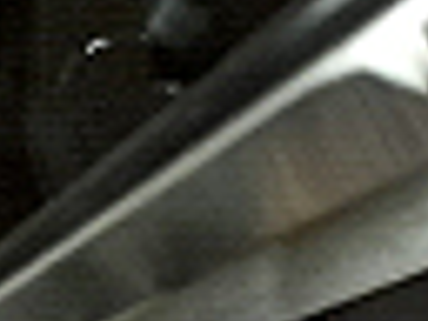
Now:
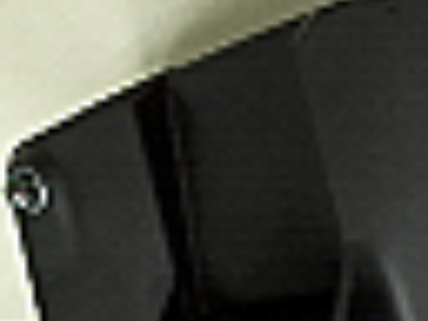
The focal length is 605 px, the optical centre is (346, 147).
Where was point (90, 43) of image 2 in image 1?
hidden
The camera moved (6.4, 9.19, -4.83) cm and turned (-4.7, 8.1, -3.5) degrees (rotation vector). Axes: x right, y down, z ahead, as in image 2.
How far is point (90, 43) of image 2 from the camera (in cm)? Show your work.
Same point in image 1: hidden, so can't triangulate
Depth ≈ 94.9 cm
